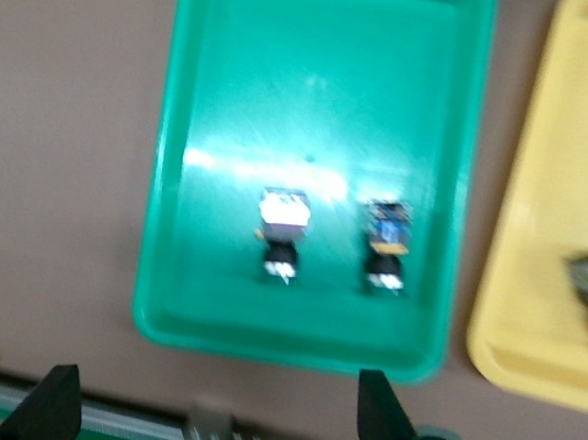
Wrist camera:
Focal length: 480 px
Input: Describe the move, relative to the hand, that would put the fingertips at the green tray at column 327, row 77. A rough figure will do.
Output: 3 in to the right; 6 in up; 10 in forward
Input: Estimate the left/right move needed to align the gripper with the yellow tray at column 575, row 199. A rough figure will do.
Output: 11 in to the right
Input: Along the approach direction, how far must the gripper still advance to reach the yellow tray at column 575, row 199? A rough figure will do.
Output: 9 in
